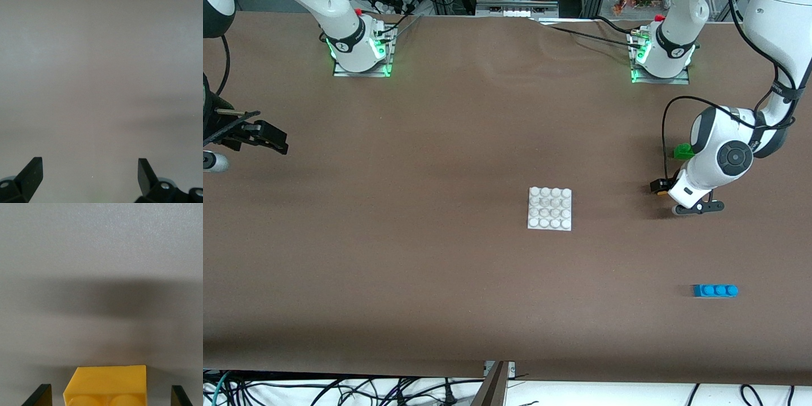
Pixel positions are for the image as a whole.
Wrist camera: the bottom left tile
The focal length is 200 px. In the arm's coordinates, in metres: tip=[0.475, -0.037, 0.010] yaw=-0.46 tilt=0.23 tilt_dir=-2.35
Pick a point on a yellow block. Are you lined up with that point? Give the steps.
Yellow block: at (107, 392)
Spot straight below the gripper: (112, 389)
Offset right in the image ~ -0.001 m
Offset up in the image ~ 0.009 m
Image right, in the arm's axes = (cos(yaw), sin(yaw)) = (cos(-0.46), sin(-0.46)) = (0.896, -0.444)
Image up, in the arm's axes = (-sin(yaw), cos(yaw)) = (0.444, 0.896)
Move = offset right * image right + offset up * image up = -0.001 * (0.896, -0.444) + 0.009 * (0.444, 0.896) = (0.003, 0.009) m
Target = tip + move = (0.475, -0.037) + (0.003, 0.009) = (0.478, -0.028) m
Length of the move = sqrt(0.003**2 + 0.009**2) = 0.009 m
Lined up (within 0.02 m)? 0.009 < 0.02, so yes
